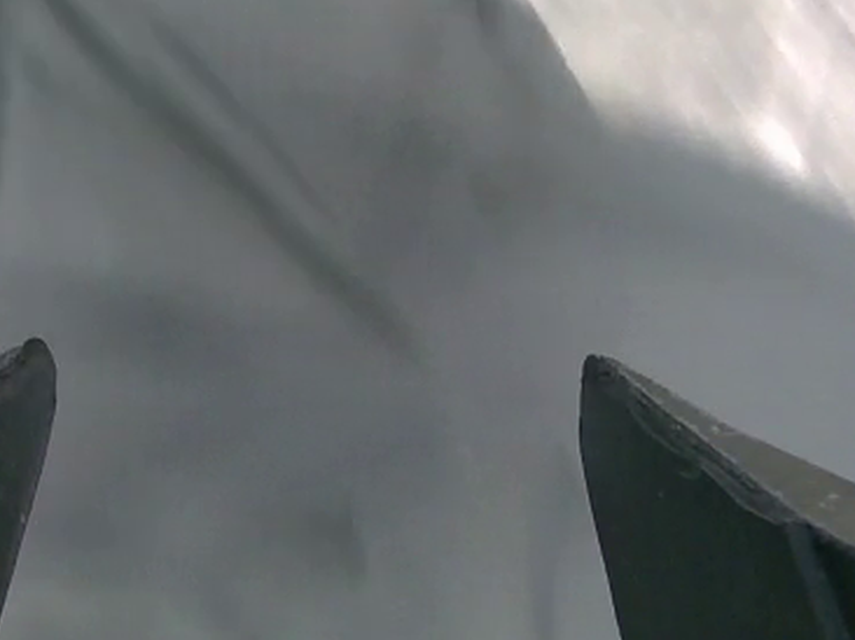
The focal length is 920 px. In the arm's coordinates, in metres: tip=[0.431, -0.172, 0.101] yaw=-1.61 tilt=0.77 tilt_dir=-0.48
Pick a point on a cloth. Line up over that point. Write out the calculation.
Cloth: pixel (209, 134)
Going straight down, the gripper lands at: (189, 264)
Offset right in the picture ≈ 0.005 m
Offset up in the picture ≈ 0.033 m
Picture right, in the arm's axes = (cos(yaw), sin(yaw)) = (cos(-1.61), sin(-1.61)) = (-0.039, -0.999)
Picture up, in the arm's axes = (-sin(yaw), cos(yaw)) = (0.999, -0.039)
Move = offset right · picture right + offset up · picture up = 0.005 · (-0.039, -0.999) + 0.033 · (0.999, -0.039) = (0.033, -0.006) m
Target = tip + move = (0.431, -0.172) + (0.033, -0.006) = (0.464, -0.178) m
Length of the move = √(0.033² + (-0.006)²) = 0.034 m
Lined up already (within 0.02 m)? 0.034 ≥ 0.02, so no
